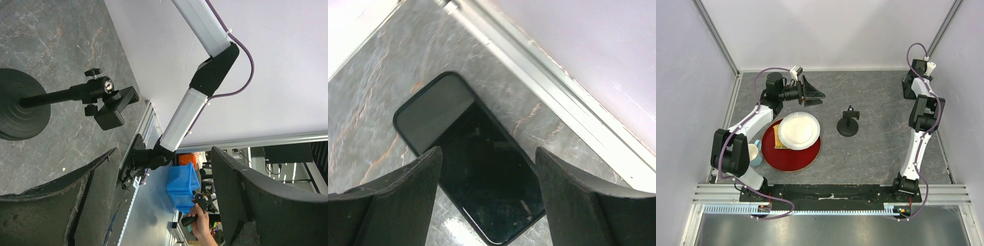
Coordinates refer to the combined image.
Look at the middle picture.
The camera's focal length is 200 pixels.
am I lined up on the phone at column 476, row 169 to within 2cm
Write 1 for yes and 0 for no.
Answer: 0
